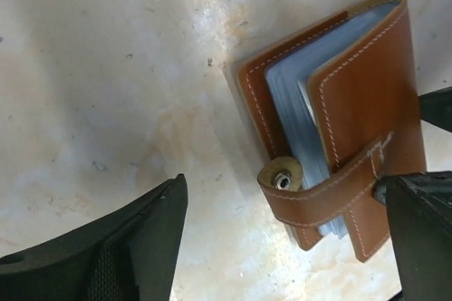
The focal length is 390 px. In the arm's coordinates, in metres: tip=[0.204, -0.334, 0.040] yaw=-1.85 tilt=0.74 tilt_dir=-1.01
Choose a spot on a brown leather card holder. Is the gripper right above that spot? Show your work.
Brown leather card holder: at (362, 94)
Where the gripper would land: (278, 181)
Offset right in the picture: about 0.030 m
Offset up in the picture: about 0.034 m
Picture right, in the arm's axes = (cos(yaw), sin(yaw)) = (cos(-1.85), sin(-1.85)) = (-0.276, -0.961)
Picture up, in the arm's axes = (-sin(yaw), cos(yaw)) = (0.961, -0.276)
Move = offset right * picture right + offset up * picture up = 0.030 * (-0.276, -0.961) + 0.034 * (0.961, -0.276) = (0.024, -0.038) m
Target = tip + move = (0.204, -0.334) + (0.024, -0.038) = (0.228, -0.372) m
Length of the move = sqrt(0.024^2 + (-0.038)^2) = 0.045 m
Lined up (within 0.02 m)? 0.045 >= 0.02, so no
